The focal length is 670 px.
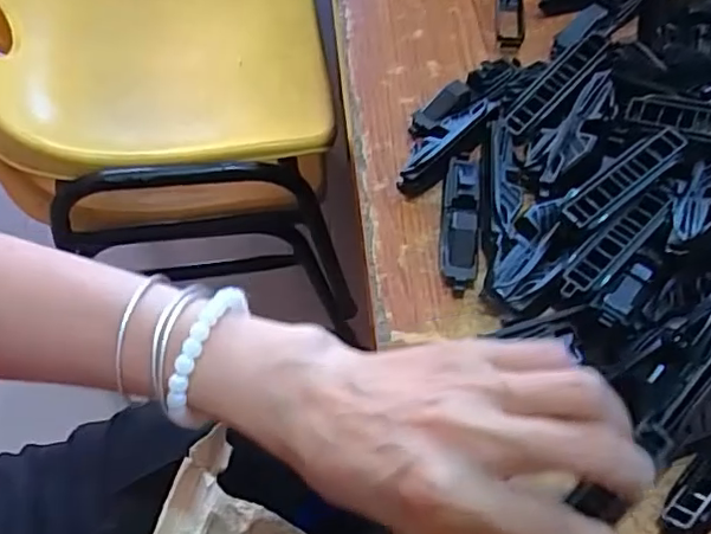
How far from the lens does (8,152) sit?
1.954 feet

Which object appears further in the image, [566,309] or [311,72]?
[311,72]

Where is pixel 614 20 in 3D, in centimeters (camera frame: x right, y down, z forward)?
(15.9, -15.1, 43.1)

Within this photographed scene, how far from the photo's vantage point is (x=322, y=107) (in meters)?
0.669

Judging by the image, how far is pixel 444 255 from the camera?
340 mm

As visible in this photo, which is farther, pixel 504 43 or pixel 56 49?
pixel 56 49

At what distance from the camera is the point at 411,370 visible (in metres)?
0.248

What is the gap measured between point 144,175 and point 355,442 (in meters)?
0.450

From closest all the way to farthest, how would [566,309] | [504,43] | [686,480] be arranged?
[686,480] → [566,309] → [504,43]

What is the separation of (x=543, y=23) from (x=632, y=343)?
0.229 metres

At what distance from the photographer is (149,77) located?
2.252ft

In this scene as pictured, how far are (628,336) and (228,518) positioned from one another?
0.237 metres

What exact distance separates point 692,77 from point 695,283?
0.388 ft

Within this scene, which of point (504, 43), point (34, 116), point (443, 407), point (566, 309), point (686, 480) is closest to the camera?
point (443, 407)

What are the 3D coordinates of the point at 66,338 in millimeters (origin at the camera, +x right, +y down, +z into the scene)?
(-123, 30, 279)

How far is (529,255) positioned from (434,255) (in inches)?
1.87

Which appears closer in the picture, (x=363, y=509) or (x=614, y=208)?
(x=363, y=509)

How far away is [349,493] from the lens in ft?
0.794

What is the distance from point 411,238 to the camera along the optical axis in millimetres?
357

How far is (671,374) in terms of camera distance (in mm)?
293

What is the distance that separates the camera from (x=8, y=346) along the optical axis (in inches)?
11.03

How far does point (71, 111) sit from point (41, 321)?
16.42 inches

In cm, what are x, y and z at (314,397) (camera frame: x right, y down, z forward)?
(-1.6, 5.0, 25.6)
